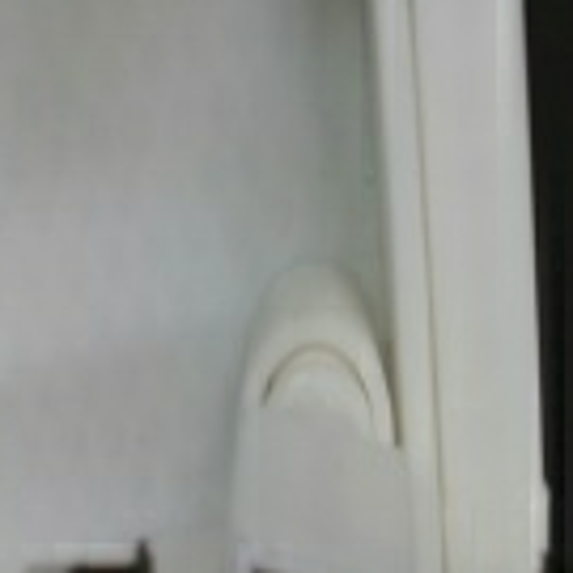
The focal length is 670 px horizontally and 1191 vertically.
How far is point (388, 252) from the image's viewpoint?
0.138 metres

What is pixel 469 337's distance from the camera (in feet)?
0.438

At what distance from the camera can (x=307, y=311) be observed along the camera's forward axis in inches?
5.67

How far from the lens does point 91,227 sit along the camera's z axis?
0.159 metres

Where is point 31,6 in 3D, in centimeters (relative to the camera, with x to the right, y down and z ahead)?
(-5.7, -3.5, 15.2)

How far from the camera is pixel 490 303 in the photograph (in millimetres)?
132

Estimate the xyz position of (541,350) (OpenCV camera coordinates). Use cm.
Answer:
(6.2, 0.9, 16.3)

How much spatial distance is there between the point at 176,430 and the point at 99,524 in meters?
0.024

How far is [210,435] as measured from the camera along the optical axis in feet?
0.546

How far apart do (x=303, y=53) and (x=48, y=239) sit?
0.065m

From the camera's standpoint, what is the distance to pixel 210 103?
15.4cm

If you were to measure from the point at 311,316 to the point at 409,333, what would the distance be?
21 millimetres

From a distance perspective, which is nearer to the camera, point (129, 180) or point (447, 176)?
point (447, 176)

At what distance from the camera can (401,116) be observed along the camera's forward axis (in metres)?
0.128

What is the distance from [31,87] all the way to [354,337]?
0.080 m

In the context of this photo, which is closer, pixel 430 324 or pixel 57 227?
pixel 430 324
